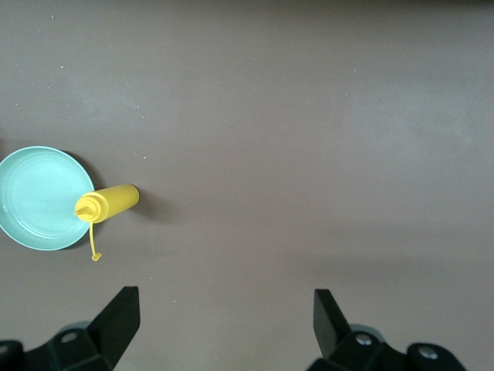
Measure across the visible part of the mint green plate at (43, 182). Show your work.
Actual size ~ 19.6 cm
Edges: (47, 147), (47, 250)
Size in pixels = 250 - 147 = 103 px
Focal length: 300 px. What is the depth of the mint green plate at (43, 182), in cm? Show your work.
Distance from the camera = focal length * actual size / size in pixels = 300 * 19.6 / 103 = 57.1 cm
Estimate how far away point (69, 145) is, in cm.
56.8
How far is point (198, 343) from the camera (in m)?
0.619
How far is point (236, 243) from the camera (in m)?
0.591
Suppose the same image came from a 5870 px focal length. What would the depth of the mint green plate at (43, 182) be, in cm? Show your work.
Distance from the camera = focal length * actual size / size in pixels = 5870 * 19.6 / 103 = 1117.0 cm
